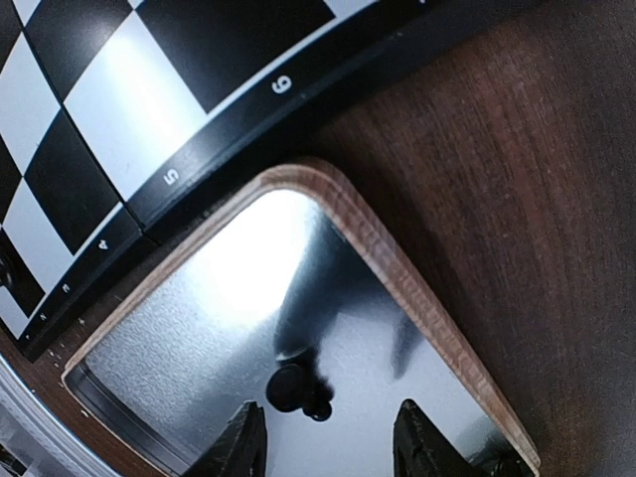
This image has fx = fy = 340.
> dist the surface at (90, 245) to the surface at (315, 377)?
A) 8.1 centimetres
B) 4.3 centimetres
A
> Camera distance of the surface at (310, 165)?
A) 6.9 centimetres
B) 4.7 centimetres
A
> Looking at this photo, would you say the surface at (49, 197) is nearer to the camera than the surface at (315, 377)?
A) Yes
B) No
A
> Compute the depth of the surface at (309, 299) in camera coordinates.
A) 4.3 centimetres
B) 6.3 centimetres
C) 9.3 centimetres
C
